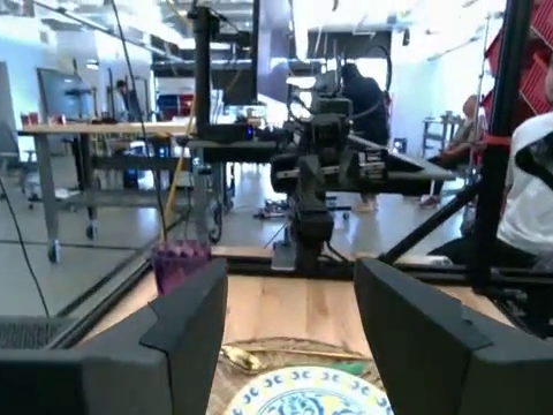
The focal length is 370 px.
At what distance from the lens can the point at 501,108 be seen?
701 mm

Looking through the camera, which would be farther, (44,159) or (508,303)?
(44,159)

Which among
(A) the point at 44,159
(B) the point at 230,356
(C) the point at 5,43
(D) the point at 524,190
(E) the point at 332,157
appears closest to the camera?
(B) the point at 230,356

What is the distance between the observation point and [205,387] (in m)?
0.078

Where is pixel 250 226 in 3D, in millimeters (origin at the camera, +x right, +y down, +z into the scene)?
(-220, 159, 3118)

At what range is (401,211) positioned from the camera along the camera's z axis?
384.6 cm

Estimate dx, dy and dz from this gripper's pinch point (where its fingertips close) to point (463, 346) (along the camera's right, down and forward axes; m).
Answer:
(0.025, 0.002, -0.049)

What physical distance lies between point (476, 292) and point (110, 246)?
263.7 cm

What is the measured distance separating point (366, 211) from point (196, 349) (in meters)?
3.870

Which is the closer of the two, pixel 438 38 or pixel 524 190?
pixel 524 190

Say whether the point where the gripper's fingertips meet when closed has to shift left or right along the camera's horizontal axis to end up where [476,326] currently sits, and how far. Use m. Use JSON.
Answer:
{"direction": "right", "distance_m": 0.029}

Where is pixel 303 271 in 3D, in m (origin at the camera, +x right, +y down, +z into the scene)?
(0.057, 0.136, 0.799)

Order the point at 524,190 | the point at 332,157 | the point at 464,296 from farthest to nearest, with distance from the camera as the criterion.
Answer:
the point at 524,190, the point at 464,296, the point at 332,157

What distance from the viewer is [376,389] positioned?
460 mm

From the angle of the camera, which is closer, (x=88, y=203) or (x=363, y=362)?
(x=363, y=362)

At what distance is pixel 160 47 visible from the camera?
4.715 metres

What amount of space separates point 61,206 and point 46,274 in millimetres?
649

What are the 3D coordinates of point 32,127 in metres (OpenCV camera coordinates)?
(-1.531, -0.503, 2.267)

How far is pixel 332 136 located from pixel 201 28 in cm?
65.1

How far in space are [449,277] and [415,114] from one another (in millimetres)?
4123

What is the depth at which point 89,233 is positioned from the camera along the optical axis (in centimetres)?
295.8

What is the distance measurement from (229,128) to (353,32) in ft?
13.237

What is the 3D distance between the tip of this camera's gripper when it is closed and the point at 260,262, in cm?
73.8

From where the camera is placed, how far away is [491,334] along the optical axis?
63mm

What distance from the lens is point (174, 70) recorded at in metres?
4.547

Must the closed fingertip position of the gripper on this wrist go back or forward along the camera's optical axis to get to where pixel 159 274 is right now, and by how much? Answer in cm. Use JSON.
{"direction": "forward", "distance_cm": 45.7}

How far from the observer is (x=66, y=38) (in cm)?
430.5
